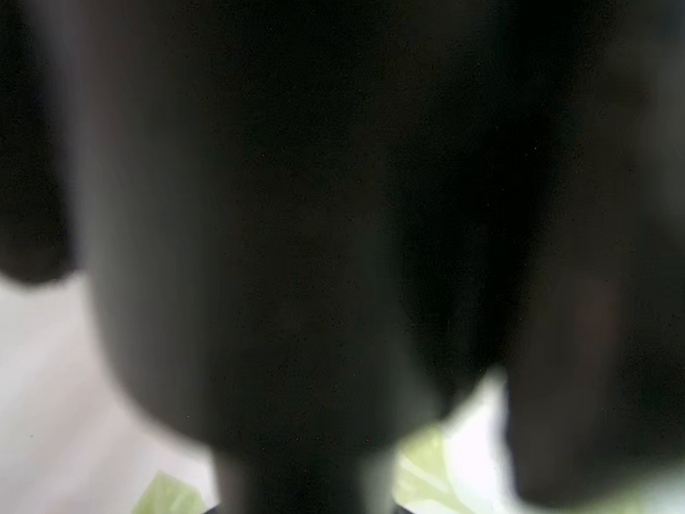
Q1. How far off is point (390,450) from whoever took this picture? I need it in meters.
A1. approx. 0.058 m

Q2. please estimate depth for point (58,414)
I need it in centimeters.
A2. approx. 17.2 cm

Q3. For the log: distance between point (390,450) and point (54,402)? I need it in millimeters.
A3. approx. 169 mm

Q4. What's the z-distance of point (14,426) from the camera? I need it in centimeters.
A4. approx. 16.7 cm

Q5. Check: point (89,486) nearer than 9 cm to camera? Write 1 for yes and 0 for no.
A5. 0

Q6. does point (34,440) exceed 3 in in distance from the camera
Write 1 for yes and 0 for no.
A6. 1

